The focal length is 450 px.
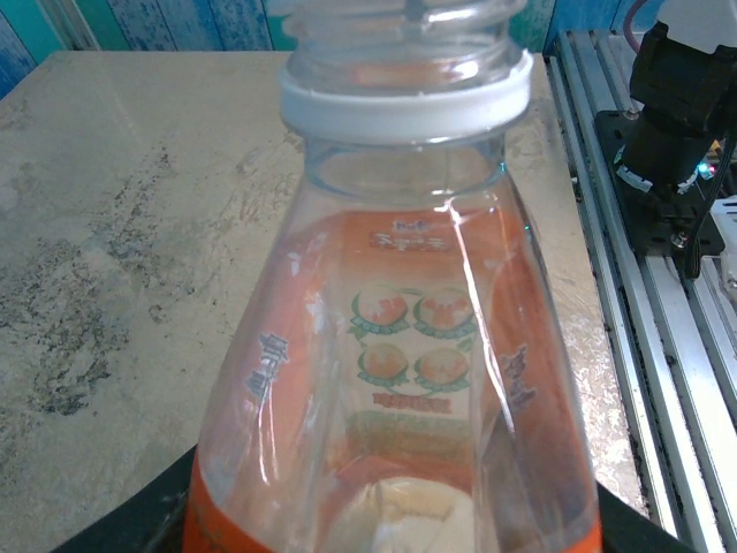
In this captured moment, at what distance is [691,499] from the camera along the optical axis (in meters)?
0.266

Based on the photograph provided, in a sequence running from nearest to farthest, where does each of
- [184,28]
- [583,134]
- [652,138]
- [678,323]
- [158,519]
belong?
[158,519] → [678,323] → [652,138] → [583,134] → [184,28]

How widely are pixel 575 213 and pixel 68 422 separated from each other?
1.447ft

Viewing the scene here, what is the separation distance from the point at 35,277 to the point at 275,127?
0.930 feet

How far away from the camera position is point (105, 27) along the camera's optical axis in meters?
0.700

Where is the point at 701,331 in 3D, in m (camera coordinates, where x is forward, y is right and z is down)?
(0.334, 0.249, 0.041)

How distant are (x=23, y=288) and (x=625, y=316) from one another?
0.506 meters

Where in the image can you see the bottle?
(392, 230)

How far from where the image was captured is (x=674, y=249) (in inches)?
14.63

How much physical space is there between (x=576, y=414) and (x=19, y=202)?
1.813 feet

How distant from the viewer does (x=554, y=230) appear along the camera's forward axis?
0.398 metres

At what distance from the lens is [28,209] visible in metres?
0.453

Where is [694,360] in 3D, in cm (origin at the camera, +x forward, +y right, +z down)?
(31.9, 23.3, 5.9)

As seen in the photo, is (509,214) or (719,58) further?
(509,214)

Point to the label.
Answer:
[410, 334]

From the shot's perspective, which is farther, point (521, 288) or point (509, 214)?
point (509, 214)

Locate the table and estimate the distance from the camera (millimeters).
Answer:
(115, 230), 427 millimeters

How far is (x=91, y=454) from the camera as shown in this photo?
0.980 feet

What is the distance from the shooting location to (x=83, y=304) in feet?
1.232

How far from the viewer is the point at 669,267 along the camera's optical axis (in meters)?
0.369
